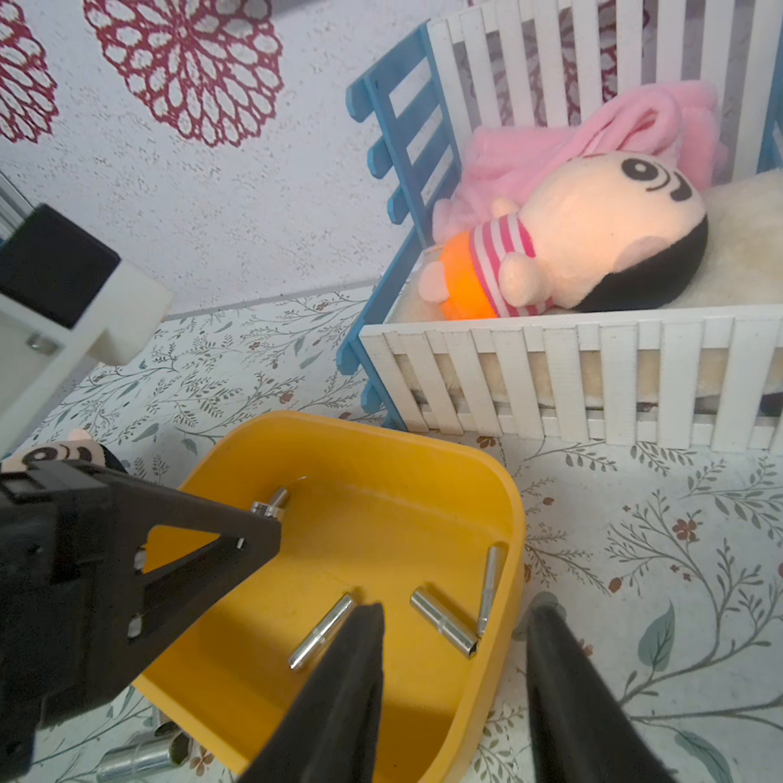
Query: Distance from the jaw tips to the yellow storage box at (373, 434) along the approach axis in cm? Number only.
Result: 18
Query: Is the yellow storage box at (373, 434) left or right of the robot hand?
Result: left
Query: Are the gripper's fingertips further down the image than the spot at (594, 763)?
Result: no
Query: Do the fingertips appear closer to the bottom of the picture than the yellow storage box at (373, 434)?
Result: yes
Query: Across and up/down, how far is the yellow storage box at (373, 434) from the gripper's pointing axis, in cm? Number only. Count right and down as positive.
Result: (-5, 7)
